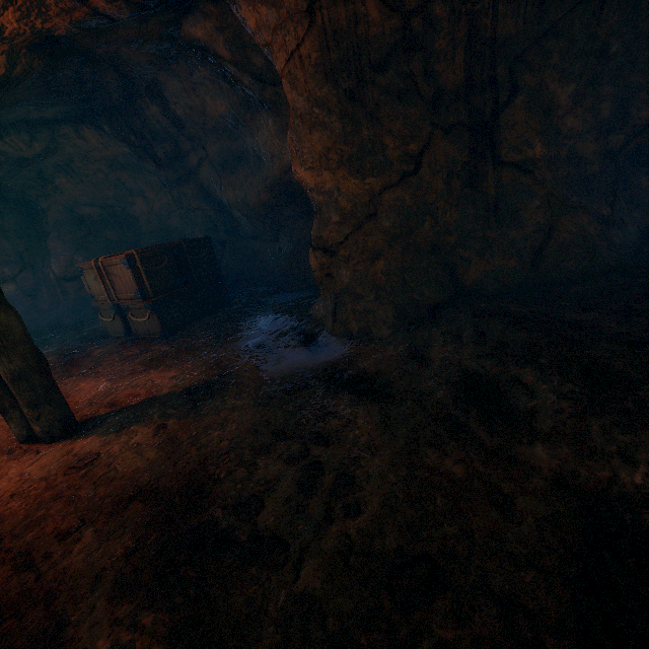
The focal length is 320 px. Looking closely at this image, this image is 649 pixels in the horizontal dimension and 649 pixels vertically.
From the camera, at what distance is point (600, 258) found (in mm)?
4762

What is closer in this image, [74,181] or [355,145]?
[355,145]

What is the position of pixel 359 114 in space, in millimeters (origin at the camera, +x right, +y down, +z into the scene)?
(443, -2667, 4113)

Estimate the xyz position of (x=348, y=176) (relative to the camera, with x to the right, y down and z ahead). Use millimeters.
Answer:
(317, -1963, 4316)

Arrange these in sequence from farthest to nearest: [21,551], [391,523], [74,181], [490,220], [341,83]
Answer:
[74,181] > [490,220] > [341,83] > [21,551] > [391,523]

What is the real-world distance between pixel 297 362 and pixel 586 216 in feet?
16.7

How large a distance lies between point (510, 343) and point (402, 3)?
13.4ft

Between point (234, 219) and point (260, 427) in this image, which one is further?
point (234, 219)

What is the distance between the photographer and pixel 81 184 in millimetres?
9641

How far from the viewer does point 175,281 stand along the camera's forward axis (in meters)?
6.75

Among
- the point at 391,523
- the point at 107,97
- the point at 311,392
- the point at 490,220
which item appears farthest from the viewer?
the point at 107,97

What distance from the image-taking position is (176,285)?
6754mm

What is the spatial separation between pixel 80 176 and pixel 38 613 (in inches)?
438

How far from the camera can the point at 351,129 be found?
4.14 meters

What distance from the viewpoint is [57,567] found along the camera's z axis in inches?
81.0

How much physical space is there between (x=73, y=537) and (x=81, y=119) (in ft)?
32.8

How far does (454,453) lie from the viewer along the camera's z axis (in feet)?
7.61

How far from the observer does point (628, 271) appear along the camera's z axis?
4.52 m

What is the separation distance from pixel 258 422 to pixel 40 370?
2.42 metres

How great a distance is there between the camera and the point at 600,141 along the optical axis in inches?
228

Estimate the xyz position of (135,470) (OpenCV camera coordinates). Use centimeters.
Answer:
(-166, 128, 285)

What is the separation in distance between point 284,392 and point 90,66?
24.8ft

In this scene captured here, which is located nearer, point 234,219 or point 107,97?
point 107,97
